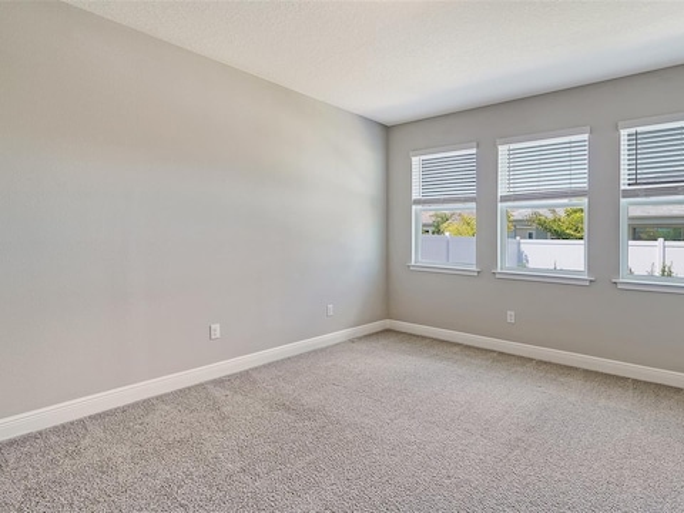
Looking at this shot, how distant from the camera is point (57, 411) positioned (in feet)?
8.90

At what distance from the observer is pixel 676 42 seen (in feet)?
8.69

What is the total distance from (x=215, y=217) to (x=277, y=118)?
111cm

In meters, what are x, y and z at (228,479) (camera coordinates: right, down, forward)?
(-0.55, 1.09, 2.06)

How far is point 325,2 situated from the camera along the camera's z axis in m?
2.43

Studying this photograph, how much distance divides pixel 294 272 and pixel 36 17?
8.38 ft

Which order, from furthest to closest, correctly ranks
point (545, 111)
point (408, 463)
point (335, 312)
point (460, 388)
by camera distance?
point (335, 312), point (545, 111), point (460, 388), point (408, 463)

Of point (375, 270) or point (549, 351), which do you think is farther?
point (375, 270)

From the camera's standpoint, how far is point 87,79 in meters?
2.78

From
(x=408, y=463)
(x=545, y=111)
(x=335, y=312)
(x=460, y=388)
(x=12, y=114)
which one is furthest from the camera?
(x=335, y=312)

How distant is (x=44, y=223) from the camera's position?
2653 mm

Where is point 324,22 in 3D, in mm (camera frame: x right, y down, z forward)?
(-106, -1505, 2642)

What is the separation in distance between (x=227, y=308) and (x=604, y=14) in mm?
3438

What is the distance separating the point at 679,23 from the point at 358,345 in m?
3.70

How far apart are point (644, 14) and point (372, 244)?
3.26m

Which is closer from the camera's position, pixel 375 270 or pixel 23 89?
pixel 23 89

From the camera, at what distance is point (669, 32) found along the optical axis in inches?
99.7

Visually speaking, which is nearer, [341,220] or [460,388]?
[460,388]

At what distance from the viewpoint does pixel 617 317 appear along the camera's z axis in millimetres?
3338

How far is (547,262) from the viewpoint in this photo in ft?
12.6

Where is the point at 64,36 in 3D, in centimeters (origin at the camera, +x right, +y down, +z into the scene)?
(-170, -136, 268)

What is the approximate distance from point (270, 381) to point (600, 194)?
3.25 metres

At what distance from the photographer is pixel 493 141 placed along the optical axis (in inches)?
161
